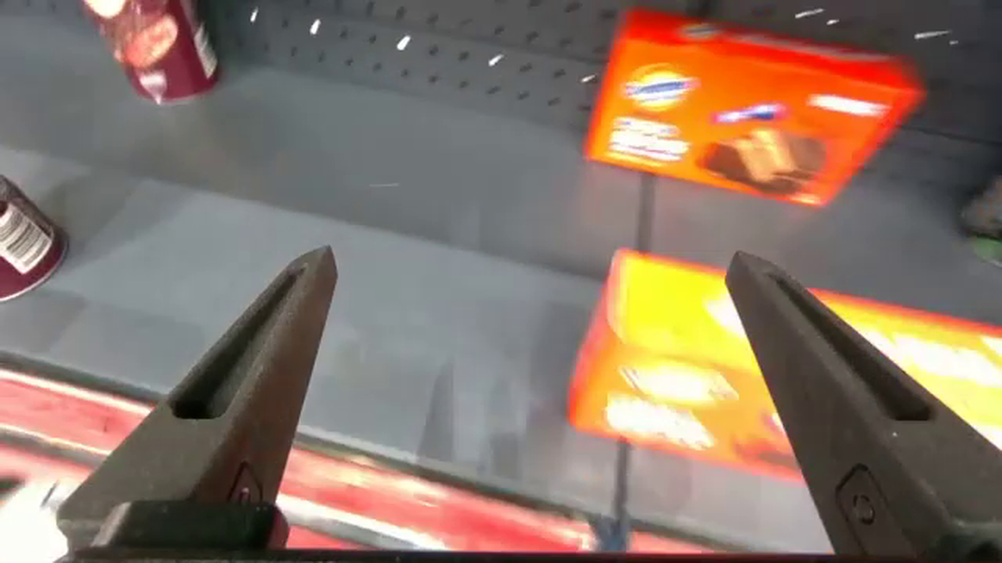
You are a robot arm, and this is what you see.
### Any idea how wide the orange box at [746, 110] is (millimeters)? Roughly is fine.
110 mm

### Give the true size of the orange box at [746, 110] along its longest axis. Give it in millimeters. Roughly is fine.
194 mm

### i need the depth for the orange box at [746, 110]
Give it in millimeters. Roughly is fine.
353 mm

